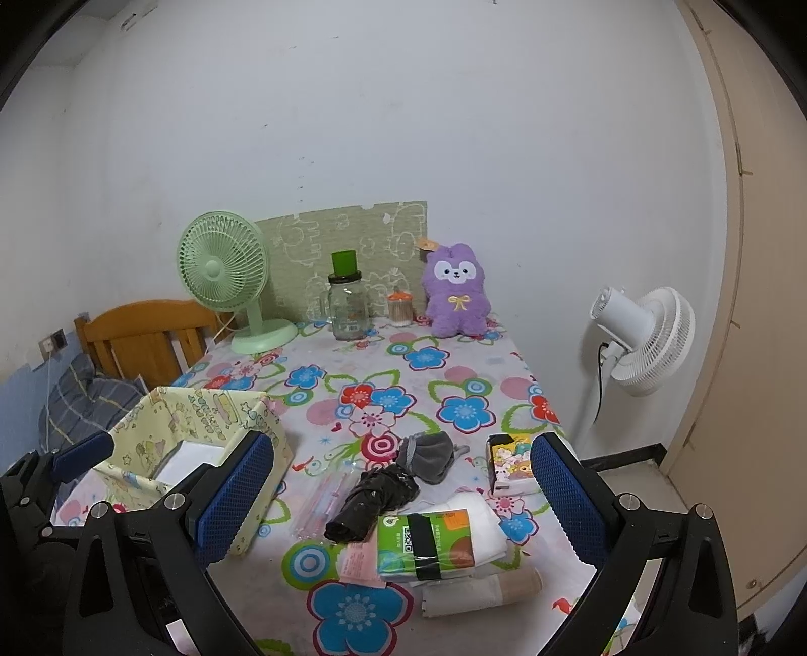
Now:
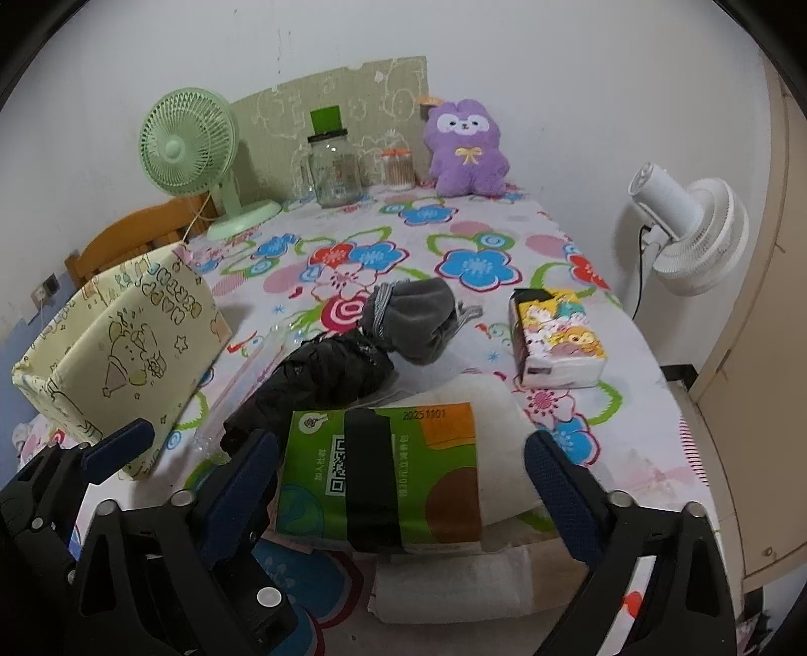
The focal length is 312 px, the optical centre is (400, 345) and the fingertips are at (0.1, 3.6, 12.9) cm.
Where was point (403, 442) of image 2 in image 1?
[437, 527]
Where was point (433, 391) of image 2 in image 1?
[445, 503]
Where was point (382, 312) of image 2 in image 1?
[411, 457]
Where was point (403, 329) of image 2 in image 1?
[424, 467]
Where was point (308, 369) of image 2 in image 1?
[378, 493]
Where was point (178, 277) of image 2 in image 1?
[267, 420]
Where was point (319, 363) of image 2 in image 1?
[383, 490]
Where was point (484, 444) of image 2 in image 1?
[473, 527]
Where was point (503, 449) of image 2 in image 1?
[482, 529]
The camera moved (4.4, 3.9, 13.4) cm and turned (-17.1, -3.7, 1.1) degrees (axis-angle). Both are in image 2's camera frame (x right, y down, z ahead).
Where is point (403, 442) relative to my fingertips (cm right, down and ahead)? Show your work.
Match in image 1: (437, 527)
Lens distortion: too large to triangulate
Estimated depth ≈ 10.5 cm
Right of the camera = (x - centre x) × depth / focal length = (403 - 400) × 10.5 / 312 = 0.1 cm
Down from the camera = (y - centre y) × depth / focal length = (442 - 345) × 10.5 / 312 = 3.3 cm
From the fingertips = (right, down, depth) - fingertips = (0.1, 3.3, 10.5) - (0.1, 3.6, 12.9) = (0.0, -0.3, -2.4) cm
Between the fingers? yes
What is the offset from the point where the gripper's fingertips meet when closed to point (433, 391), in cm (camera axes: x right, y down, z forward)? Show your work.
Match in image 1: (445, 503)
Lens distortion: too large to triangulate
Estimated depth ≈ 14.4 cm
Right of the camera = (x - centre x) × depth / focal length = (433 - 400) × 14.4 / 312 = 1.5 cm
Down from the camera = (y - centre y) × depth / focal length = (391 - 345) × 14.4 / 312 = 2.1 cm
From the fingertips = (right, down, depth) - fingertips = (1.5, 2.1, 14.4) - (0.1, 3.6, 12.9) = (1.4, -1.5, 1.5) cm
Between the fingers? no
